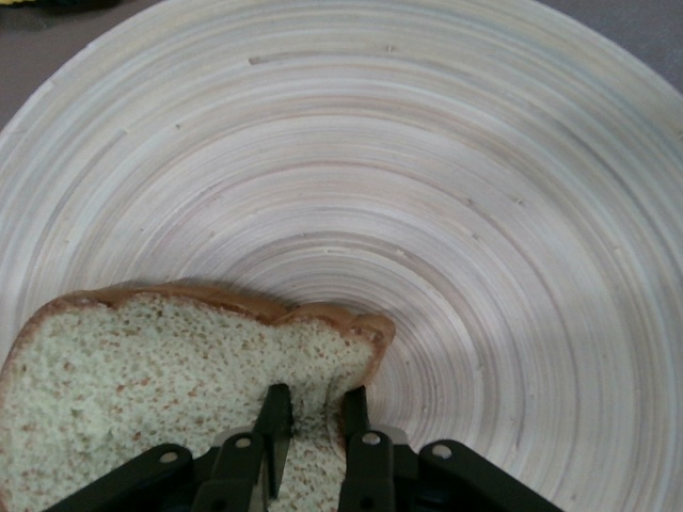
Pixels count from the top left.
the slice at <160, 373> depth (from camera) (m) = 0.151
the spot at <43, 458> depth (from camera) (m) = 0.158
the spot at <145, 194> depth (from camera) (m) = 0.155
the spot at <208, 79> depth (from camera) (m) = 0.139
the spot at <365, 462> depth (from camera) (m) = 0.105
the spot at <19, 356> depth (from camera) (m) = 0.151
